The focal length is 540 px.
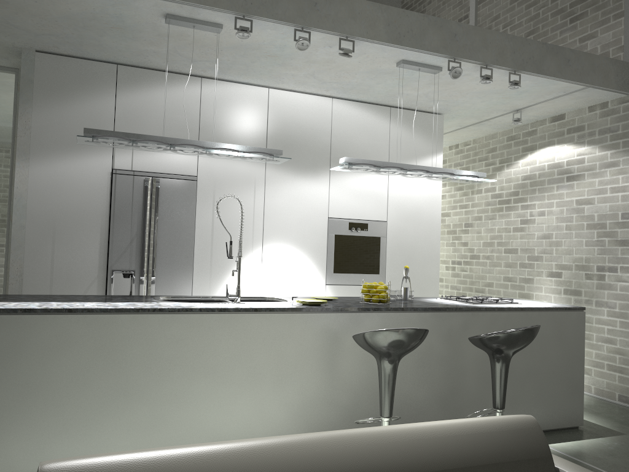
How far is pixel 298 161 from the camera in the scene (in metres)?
5.57

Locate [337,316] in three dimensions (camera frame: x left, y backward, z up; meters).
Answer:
(-0.15, -3.62, -0.54)

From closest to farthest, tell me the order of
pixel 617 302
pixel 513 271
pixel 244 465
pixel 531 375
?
1. pixel 244 465
2. pixel 531 375
3. pixel 617 302
4. pixel 513 271

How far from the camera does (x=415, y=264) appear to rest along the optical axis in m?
6.07

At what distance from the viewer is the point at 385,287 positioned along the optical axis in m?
4.08

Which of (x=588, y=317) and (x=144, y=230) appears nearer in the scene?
(x=144, y=230)

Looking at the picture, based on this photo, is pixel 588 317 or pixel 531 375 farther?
pixel 588 317

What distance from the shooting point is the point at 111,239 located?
4.85 meters

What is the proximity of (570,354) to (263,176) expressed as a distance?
3177 mm

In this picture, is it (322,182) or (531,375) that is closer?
(531,375)

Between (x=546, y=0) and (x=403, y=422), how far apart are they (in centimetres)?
522

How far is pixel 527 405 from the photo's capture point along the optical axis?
166 inches

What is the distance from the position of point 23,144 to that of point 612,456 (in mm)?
5179

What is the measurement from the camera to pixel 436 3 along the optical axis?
8.47m

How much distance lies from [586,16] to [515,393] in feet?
13.6

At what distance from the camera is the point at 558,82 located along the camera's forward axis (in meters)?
5.04

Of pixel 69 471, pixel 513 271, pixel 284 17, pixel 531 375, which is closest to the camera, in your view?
pixel 69 471

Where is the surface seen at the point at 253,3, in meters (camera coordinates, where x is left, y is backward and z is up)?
(0.43, -3.86, 1.65)

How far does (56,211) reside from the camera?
472cm

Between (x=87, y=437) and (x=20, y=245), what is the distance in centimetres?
225

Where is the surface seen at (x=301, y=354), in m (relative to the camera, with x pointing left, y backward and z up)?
(0.09, -3.52, -0.77)

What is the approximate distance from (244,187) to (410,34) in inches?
82.6

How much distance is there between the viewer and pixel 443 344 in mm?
3933
